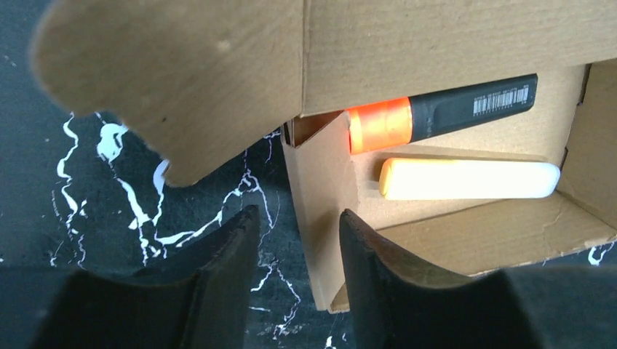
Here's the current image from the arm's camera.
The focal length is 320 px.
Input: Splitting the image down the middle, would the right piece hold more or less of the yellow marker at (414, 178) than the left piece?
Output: More
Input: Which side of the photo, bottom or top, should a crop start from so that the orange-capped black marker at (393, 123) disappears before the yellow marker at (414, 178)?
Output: Top
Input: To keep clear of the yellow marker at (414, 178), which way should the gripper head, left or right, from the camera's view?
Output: Left
